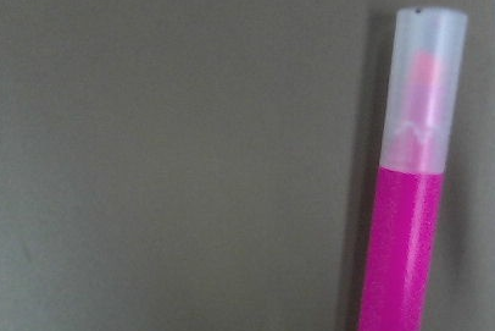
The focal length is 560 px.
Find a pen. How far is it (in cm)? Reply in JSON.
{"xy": [429, 33], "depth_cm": 12.5}
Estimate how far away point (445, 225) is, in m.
0.147
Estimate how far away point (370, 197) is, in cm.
14.6
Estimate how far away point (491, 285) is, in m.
0.151
